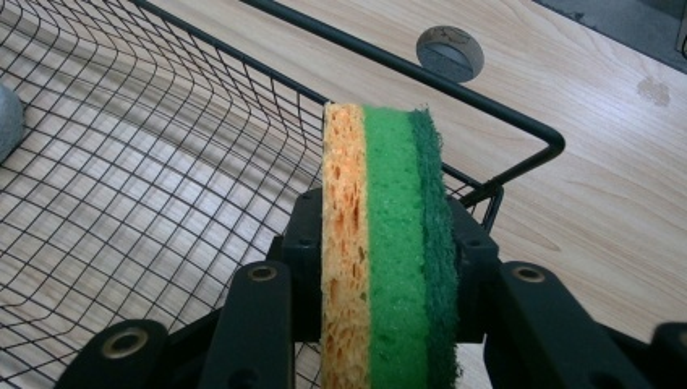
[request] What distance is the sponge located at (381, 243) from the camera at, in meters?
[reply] 0.069 m
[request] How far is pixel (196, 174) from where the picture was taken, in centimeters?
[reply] 20.1 cm
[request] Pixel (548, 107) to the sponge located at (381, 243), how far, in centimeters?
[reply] 23.1 cm
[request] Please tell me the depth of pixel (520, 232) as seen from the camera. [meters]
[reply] 0.212 m
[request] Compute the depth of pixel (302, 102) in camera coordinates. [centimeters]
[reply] 22.3 cm
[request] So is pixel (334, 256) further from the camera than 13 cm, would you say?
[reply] nope
